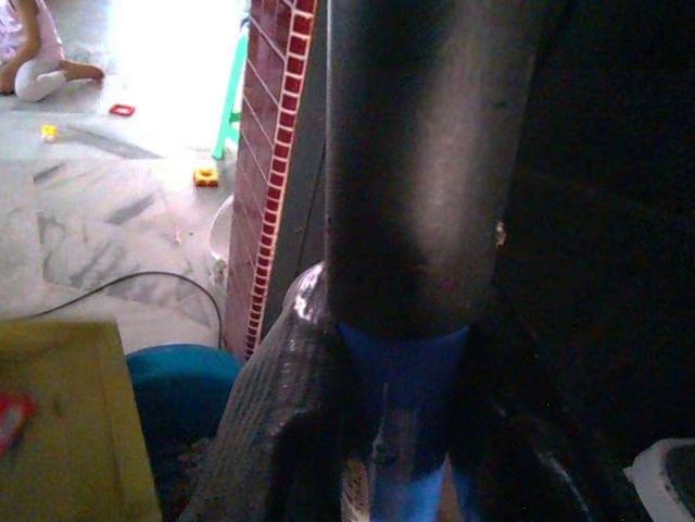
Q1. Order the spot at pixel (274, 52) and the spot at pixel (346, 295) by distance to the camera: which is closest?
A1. The spot at pixel (346, 295).

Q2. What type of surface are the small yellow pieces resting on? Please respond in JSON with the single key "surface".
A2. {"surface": "marble-patterned floor"}

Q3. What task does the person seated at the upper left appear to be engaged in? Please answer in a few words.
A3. Possibly playing on the floor

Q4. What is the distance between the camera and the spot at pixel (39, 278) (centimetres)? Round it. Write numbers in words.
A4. Ninety-seven centimetres.

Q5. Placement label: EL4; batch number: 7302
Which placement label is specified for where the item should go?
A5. The specified placement label is EL4.

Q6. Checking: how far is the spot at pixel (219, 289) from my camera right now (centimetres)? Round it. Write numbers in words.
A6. One hundred three centimetres.

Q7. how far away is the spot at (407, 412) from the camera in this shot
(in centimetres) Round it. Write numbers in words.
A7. Seven centimetres.

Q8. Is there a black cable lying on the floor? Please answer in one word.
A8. Yes

